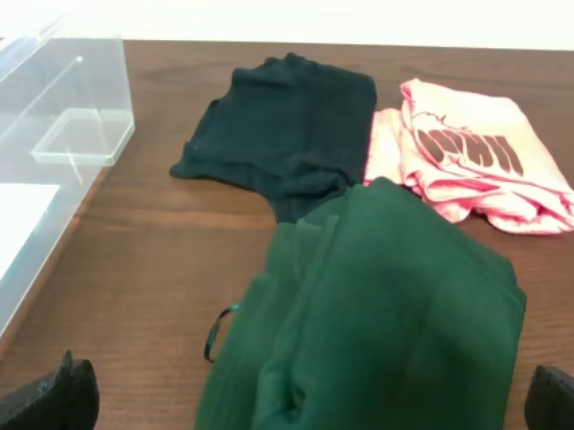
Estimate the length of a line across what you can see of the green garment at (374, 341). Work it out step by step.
Physical size ≈ 13.9 cm
Opposite edges: (237, 318), (513, 366)
Size in the image = √((513 - 237)² + (366 - 318)²) = 280 px
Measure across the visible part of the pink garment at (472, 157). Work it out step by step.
Physical size ≈ 15.5 cm
Opposite edges: (372, 137), (563, 177)
Size in the image = √((563 - 372)² + (177 - 137)²) = 195 px
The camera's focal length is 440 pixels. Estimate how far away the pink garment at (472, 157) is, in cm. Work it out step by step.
Distance from the camera = focal length · physical size / size in the image = 440 · 15.5 / 195 = 35.0 cm
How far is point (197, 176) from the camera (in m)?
0.356
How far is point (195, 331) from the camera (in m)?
0.258
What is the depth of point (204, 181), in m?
0.356
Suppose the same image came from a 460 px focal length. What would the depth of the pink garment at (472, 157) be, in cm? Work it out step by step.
Distance from the camera = focal length · physical size / size in the image = 460 · 15.5 / 195 = 36.6 cm
